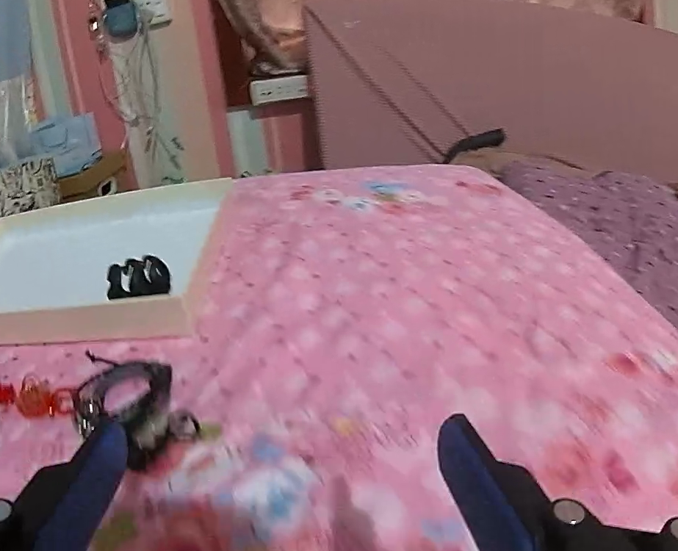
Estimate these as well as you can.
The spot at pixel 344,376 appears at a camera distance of 25.1 cm.
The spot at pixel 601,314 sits 28.0 cm from the camera.
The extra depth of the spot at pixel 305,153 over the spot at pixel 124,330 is 91.1 cm.
